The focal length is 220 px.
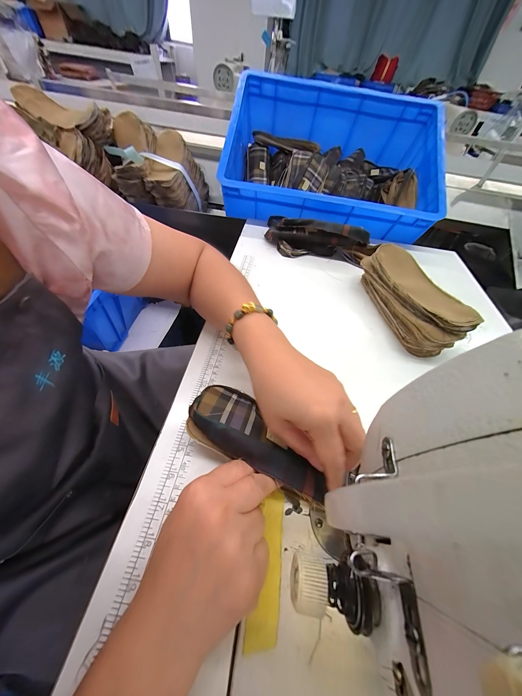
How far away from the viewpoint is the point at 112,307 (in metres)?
0.637

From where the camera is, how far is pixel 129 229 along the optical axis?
8.97 inches

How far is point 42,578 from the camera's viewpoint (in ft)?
0.879

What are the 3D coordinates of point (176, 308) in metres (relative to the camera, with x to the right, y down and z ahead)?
(-0.319, -0.149, 0.835)

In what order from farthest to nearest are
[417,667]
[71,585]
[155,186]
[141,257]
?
[155,186], [71,585], [141,257], [417,667]

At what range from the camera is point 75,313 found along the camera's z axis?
23.6 centimetres

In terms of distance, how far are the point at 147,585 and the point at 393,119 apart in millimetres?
963

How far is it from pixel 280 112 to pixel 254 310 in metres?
0.712

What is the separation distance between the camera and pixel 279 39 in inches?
41.44

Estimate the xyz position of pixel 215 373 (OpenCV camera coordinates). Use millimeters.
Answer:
(-60, 34, 295)

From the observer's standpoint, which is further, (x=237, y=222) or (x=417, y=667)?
(x=237, y=222)

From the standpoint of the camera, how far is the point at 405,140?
2.031 ft

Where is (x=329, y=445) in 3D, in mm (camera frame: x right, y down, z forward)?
(56, 79, 182)

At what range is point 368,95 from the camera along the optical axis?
54.6cm

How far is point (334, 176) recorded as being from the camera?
0.592 m

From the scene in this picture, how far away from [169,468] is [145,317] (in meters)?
0.680

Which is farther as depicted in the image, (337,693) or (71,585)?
(71,585)

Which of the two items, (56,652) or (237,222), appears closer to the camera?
(56,652)

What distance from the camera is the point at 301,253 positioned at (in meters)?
0.481

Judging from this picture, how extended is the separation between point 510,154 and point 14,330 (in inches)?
47.60

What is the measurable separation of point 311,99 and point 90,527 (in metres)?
0.995

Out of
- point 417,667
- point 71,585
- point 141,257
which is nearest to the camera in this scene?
point 417,667

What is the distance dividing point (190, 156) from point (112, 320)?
49.5cm
